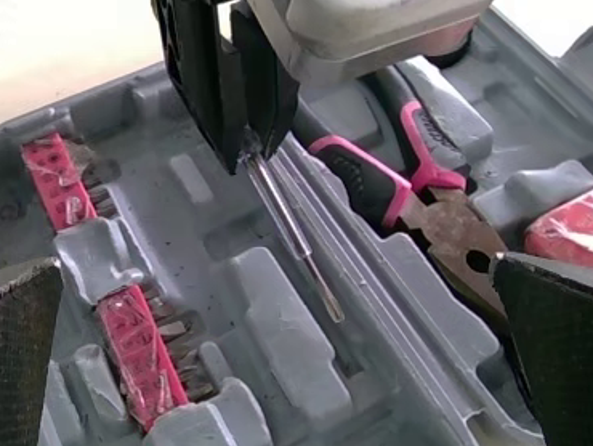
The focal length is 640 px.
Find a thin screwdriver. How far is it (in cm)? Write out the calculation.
Pixel: (260, 170)
Opposite edges: (251, 152), (334, 321)
Span in pixels = sqrt((334 - 251)**2 + (321 - 152)**2) = 188 px
Physical span ~ 6.3 cm
Distance = focal length * physical span / span in pixels = 640 * 6.3 / 188 = 21.4 cm
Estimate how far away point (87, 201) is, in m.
0.237
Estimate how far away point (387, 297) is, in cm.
21.1
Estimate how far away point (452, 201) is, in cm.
23.2
